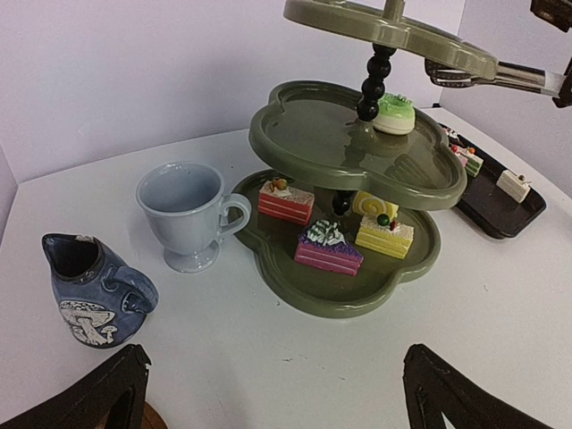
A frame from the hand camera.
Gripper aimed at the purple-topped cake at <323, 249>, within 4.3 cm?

No

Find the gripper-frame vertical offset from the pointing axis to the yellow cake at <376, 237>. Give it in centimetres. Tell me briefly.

It's 9 cm down in the gripper's frame.

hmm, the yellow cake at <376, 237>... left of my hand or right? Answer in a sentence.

To grasp the yellow cake at <376, 237>, the jaws have to slide right.

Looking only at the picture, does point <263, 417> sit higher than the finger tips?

No.

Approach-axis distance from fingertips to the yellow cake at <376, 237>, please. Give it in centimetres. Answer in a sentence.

The approach depth from the fingertips to the yellow cake at <376, 237> is about 24 cm.

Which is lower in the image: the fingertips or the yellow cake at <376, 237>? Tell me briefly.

In the image, the fingertips appear lower than the yellow cake at <376, 237>.

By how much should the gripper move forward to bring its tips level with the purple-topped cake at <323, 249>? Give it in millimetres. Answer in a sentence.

The forward offset of the purple-topped cake at <323, 249> from the gripper's fingertips along the gripper's pointing direction is 209 mm.

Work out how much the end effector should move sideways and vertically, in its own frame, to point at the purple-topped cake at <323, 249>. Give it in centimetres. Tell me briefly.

Move the gripper 5 cm right and 9 cm down.

